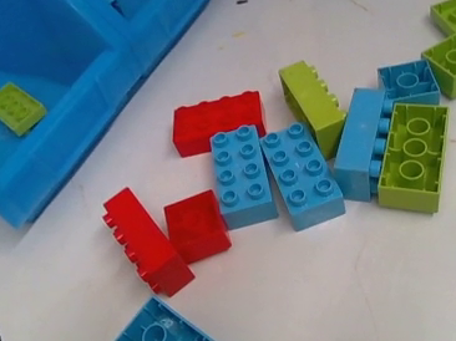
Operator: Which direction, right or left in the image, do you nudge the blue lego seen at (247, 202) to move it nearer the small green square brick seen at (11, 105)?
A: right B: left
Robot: B
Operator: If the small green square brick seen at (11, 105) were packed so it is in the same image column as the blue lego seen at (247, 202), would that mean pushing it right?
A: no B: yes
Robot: B
